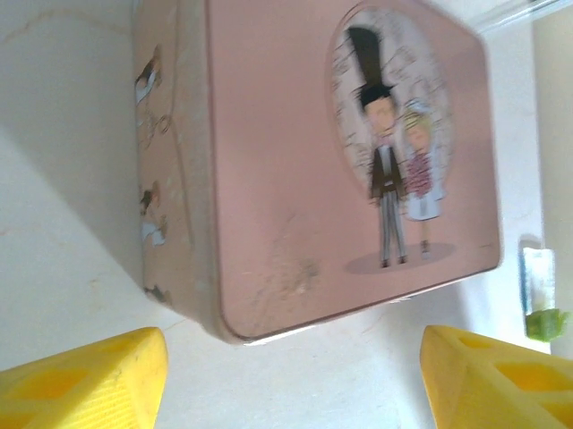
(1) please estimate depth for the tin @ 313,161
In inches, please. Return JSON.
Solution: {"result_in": 6}
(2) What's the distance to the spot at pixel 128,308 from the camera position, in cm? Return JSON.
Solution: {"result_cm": 18}
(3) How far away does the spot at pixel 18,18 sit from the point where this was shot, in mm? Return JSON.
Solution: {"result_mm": 153}
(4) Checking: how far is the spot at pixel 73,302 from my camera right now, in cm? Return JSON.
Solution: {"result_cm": 16}
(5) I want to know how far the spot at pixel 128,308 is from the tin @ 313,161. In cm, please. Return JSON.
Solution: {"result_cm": 12}
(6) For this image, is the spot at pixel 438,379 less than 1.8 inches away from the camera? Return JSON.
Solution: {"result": false}
